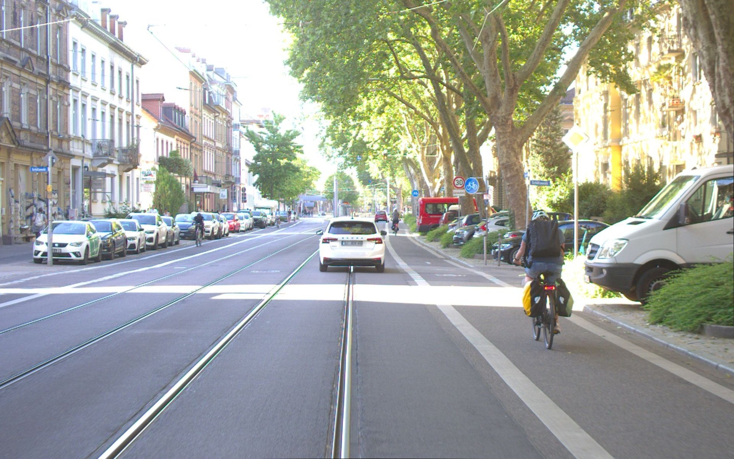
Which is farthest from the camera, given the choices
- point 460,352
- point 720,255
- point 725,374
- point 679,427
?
point 720,255

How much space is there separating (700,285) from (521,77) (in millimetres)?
29453

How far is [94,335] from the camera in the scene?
16585 mm

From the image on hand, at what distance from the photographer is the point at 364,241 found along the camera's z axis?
33.3 meters

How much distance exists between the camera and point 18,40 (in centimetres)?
5707

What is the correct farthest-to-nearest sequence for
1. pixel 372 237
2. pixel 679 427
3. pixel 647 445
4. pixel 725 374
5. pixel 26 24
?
pixel 26 24 → pixel 372 237 → pixel 725 374 → pixel 679 427 → pixel 647 445

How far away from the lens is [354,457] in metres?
8.31

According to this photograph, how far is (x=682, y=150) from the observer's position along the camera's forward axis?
219ft

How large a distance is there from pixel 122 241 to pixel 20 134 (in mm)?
11623

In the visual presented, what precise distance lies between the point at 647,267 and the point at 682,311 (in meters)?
2.33

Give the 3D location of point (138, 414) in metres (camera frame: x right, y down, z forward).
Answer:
(-1.74, 1.45, 10.08)

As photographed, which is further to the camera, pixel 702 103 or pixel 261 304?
pixel 702 103

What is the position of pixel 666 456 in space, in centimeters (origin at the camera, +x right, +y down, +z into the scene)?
(201, 154, 874)

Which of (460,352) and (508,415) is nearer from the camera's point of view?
(508,415)

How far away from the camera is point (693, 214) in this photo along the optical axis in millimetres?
20165

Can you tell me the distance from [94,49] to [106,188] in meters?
8.76

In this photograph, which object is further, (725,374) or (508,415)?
(725,374)

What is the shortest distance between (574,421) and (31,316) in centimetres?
1188

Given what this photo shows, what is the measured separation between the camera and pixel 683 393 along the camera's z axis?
12.1m

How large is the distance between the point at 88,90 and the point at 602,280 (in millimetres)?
54714

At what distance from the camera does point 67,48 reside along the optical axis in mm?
66447

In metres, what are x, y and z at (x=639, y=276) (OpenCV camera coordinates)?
(4.23, 0.79, 20.18)

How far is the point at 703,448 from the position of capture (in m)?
9.18
